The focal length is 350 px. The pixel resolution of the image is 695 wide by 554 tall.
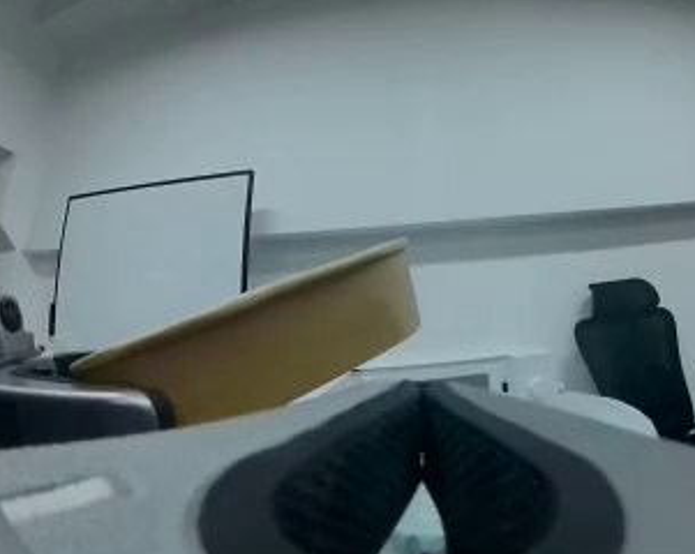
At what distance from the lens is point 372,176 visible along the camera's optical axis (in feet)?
5.013

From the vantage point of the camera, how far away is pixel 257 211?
164.9cm

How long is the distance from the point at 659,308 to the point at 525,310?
0.631 m

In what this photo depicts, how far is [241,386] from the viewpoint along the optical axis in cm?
13.4

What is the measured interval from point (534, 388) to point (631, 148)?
4.568 feet

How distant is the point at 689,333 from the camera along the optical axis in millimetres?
1206

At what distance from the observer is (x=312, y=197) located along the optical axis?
1.588 metres

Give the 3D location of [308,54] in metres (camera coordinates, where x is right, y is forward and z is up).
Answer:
(-0.262, 1.697, 1.208)

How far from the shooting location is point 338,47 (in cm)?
165.8

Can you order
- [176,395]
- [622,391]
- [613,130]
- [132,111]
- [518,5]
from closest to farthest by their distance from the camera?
[176,395] → [622,391] → [613,130] → [518,5] → [132,111]

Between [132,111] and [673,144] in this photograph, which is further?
[132,111]

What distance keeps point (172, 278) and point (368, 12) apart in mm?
1740

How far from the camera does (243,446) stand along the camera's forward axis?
0.259 feet

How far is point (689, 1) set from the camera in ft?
3.720

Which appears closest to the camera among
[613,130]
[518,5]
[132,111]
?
[613,130]

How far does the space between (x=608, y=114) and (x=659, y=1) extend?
1.155 metres

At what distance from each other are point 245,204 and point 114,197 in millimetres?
810

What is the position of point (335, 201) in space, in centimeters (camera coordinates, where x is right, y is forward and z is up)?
(-5.7, 155.6, 33.4)

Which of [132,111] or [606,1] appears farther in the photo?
[132,111]

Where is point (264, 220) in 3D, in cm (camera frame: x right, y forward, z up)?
(-39.3, 163.3, 25.6)

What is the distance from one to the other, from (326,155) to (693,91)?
2080 millimetres

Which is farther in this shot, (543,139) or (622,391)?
(543,139)

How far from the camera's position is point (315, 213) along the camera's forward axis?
1.574 metres
